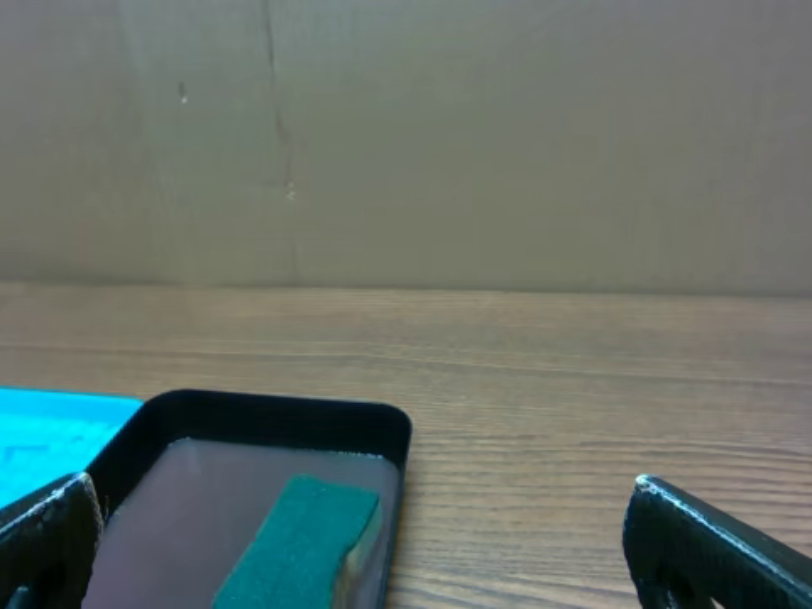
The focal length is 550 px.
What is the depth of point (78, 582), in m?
0.09
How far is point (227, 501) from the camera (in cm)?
34.5
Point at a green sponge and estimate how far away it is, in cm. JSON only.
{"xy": [301, 564], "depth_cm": 26.6}
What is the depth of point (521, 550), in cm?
30.5
